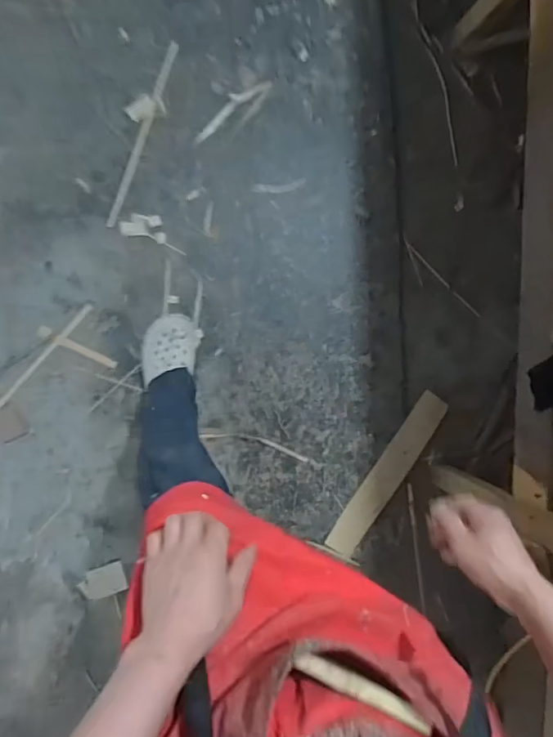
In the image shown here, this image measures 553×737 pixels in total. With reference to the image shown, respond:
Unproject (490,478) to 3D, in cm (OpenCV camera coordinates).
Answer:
(51.2, 26.3, 121.6)

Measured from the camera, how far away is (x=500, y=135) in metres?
1.232

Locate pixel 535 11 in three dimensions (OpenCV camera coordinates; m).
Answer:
(0.487, -0.672, 0.956)

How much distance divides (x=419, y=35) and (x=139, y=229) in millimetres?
772

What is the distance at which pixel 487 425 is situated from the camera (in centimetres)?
122.9

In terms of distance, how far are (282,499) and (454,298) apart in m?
0.632

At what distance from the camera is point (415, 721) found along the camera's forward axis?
1.335ft

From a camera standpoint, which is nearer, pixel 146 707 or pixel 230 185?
pixel 146 707

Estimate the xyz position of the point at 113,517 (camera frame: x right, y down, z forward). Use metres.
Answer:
(-0.356, 0.325, 1.108)

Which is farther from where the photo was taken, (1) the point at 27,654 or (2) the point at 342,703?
(1) the point at 27,654

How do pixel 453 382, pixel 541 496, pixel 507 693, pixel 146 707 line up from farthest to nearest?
pixel 453 382 > pixel 507 693 > pixel 541 496 > pixel 146 707

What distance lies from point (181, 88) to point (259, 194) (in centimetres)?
27.8

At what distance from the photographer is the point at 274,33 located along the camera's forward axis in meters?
1.130

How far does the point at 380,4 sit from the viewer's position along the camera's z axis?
3.794ft

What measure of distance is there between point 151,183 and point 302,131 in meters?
0.356

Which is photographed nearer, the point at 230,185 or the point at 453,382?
the point at 230,185

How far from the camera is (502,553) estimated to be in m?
0.519

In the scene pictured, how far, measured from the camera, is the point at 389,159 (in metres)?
1.186

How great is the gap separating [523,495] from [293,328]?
0.587 m

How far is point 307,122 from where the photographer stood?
114.2cm

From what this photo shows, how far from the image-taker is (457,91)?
3.912 feet

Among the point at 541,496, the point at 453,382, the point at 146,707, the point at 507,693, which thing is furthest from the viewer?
the point at 453,382

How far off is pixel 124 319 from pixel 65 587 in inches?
23.33
